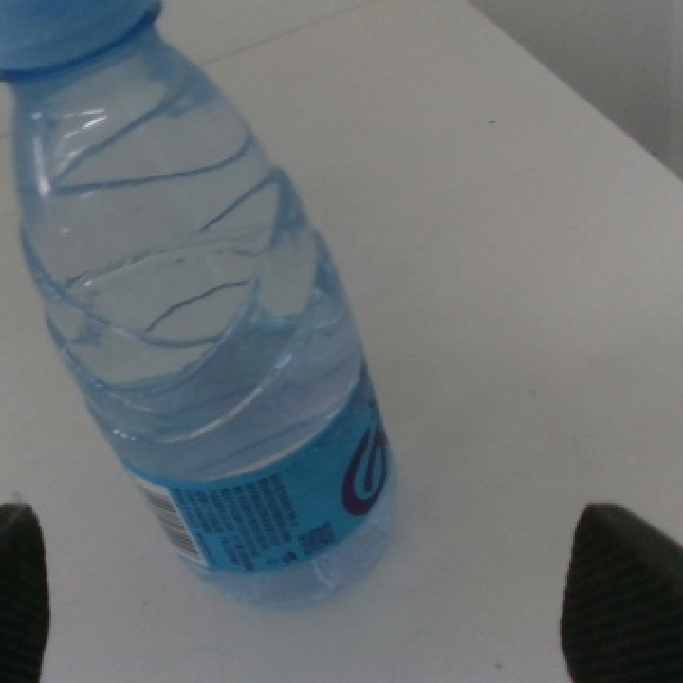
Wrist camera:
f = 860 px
- In this image, is the bottle located at (203, 331) less than 3.4 inches from the tips of the fingers?
- Yes
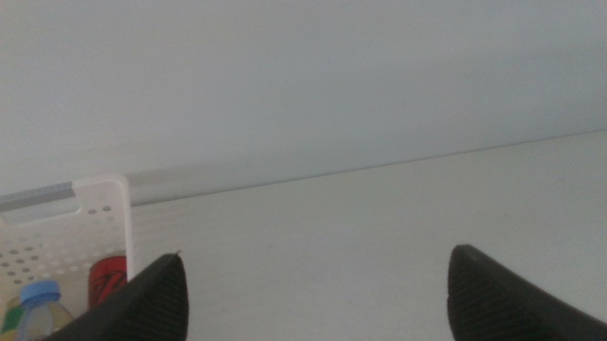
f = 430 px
- In this image, is the bottle located at (47, 316) less than 30 inches from the tips of the fingers?
- Yes
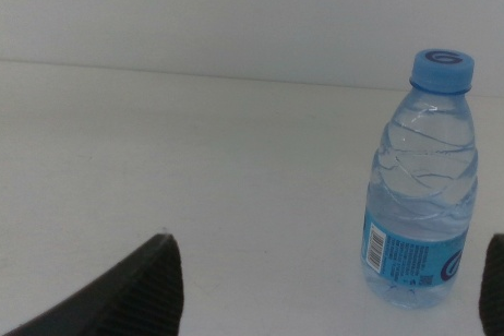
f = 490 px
- In this image, is the bottle located at (421, 189) less than 10 inches from the tips of the fingers?
- Yes
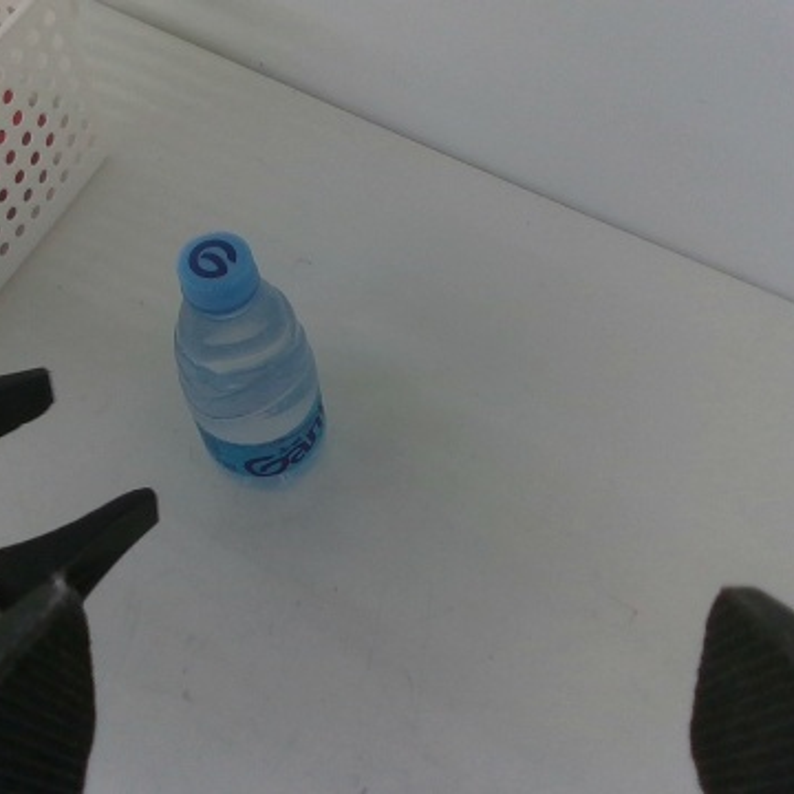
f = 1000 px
- In this image, is the bottle located at (245, 365) less than 27 inches from the tips of the fingers?
- Yes
